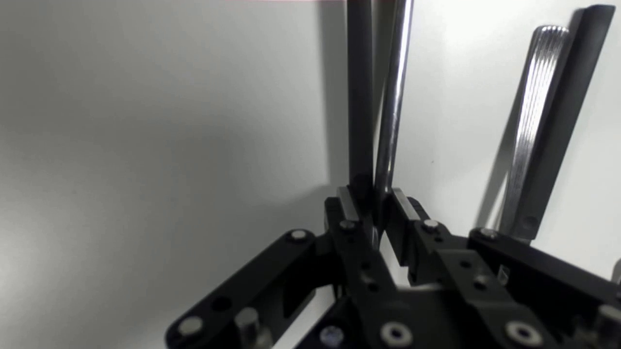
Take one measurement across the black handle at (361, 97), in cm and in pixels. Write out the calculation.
Actual size: about 1.1 cm
Edges: (348, 97), (372, 97)
Apparent size = 372 - 348 = 24 px
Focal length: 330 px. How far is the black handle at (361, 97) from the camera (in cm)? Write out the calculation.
Distance from the camera = focal length * actual size / apparent size = 330 * 1.1 / 24 = 15.1 cm
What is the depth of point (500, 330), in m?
0.07
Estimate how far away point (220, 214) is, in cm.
18.1
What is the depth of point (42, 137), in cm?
16.4
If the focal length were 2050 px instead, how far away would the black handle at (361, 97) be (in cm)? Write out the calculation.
Distance from the camera = focal length * actual size / apparent size = 2050 * 1.1 / 24 = 94.0 cm
